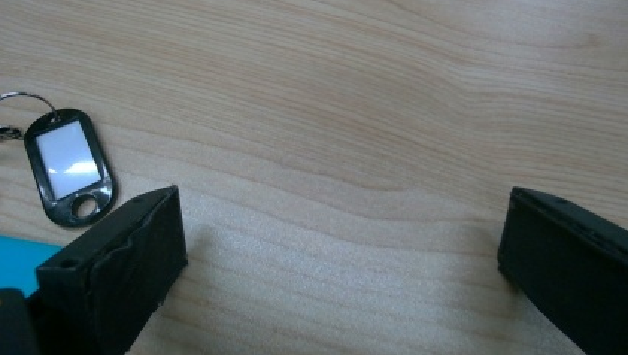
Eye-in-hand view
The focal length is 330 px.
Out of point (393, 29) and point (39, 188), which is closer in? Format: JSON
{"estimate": "point (39, 188)"}
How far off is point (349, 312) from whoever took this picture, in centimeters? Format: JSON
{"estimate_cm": 9.2}
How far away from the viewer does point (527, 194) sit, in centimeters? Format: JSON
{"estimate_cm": 7.8}
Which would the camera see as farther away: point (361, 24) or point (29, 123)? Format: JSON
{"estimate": "point (361, 24)"}
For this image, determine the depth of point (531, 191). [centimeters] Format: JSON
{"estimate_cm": 8.0}
